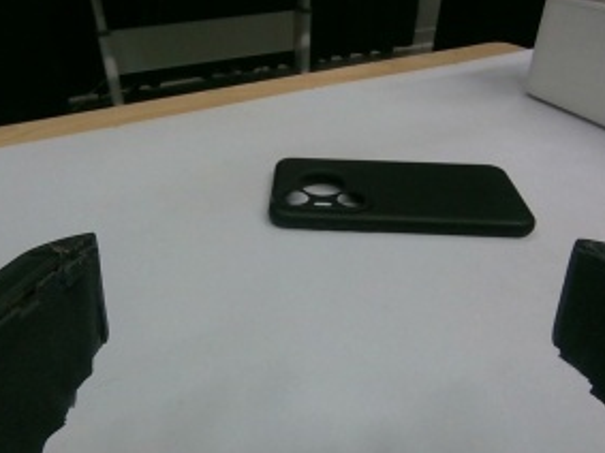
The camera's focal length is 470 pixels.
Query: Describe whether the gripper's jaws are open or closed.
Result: The gripper's jaws are wide open.
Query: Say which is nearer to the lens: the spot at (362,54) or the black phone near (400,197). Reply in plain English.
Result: The black phone near (400,197) is closer to the camera.
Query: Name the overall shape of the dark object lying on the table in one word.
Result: Rectangular
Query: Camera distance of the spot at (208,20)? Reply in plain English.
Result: Roughly 172.1 cm.
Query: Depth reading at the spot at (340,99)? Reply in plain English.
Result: Roughly 46.7 cm from the viewpoint.
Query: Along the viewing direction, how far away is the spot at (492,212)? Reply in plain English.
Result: It's 29.1 cm away.
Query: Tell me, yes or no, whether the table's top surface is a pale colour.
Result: Yes, the table's top surface is a pale whitish colour.
